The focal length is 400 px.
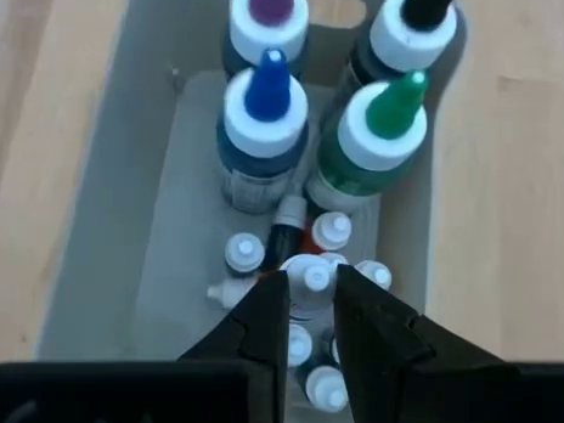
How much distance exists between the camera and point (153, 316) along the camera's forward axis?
201 mm

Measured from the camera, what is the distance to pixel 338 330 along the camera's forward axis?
9.3 cm

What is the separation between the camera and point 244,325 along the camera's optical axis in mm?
70

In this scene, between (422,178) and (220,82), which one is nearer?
(422,178)

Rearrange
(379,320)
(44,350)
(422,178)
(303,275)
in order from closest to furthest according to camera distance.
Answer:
(379,320)
(303,275)
(44,350)
(422,178)

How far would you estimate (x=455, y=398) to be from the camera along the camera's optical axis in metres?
0.047

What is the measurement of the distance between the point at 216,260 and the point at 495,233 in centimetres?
16.1

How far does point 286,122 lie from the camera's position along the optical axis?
13.0 cm

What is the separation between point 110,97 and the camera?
154 mm

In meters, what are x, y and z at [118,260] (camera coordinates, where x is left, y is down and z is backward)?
(0.076, 0.023, -0.179)

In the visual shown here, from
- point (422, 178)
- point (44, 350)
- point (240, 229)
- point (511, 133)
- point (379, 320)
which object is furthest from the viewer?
point (511, 133)

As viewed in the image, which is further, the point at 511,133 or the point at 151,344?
the point at 511,133

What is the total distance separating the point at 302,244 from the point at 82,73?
163mm

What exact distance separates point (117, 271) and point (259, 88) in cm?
11.3

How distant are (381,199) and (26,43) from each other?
8.94 inches

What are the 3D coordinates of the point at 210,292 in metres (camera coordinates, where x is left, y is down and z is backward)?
(0.037, 0.041, -0.201)

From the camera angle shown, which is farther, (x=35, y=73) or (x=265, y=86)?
(x=35, y=73)

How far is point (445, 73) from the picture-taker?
0.164 metres

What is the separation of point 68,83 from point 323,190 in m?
0.166

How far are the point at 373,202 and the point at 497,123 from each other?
0.099m

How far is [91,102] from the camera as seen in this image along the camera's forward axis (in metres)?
0.225

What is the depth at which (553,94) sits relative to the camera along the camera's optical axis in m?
0.256

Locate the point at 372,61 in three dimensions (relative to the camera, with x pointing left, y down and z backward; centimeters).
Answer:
(-3.5, -5.8, -15.3)
